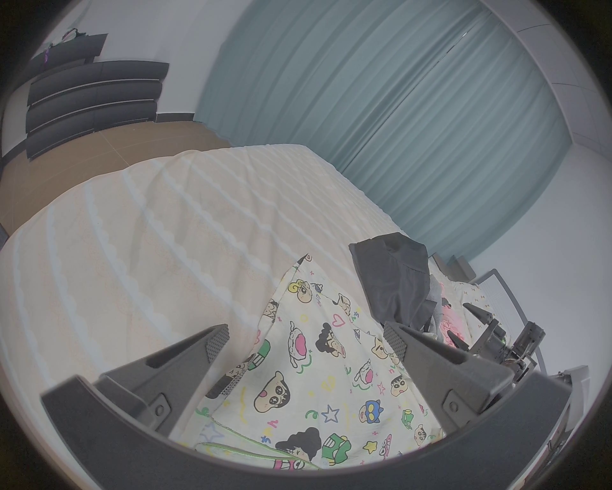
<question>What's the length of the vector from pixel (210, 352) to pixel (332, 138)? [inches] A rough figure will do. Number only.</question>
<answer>57</answer>
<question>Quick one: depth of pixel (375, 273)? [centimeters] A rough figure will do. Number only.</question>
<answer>37</answer>
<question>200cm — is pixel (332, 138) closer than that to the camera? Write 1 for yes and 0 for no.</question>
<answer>1</answer>
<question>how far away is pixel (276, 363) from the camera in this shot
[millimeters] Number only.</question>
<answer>164</answer>
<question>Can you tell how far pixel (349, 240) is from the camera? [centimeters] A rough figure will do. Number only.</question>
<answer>48</answer>
